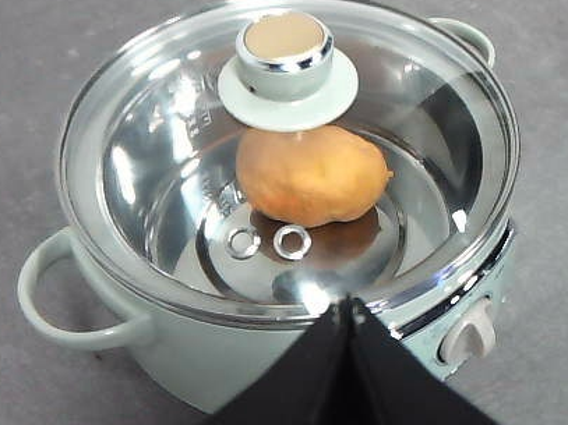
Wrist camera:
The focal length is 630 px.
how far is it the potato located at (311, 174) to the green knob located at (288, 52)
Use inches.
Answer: 3.6
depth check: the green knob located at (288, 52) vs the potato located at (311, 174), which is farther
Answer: potato
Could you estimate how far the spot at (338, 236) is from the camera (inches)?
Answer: 16.3
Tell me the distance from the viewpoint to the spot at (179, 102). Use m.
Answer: 0.402
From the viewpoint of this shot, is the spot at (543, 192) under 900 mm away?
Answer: yes
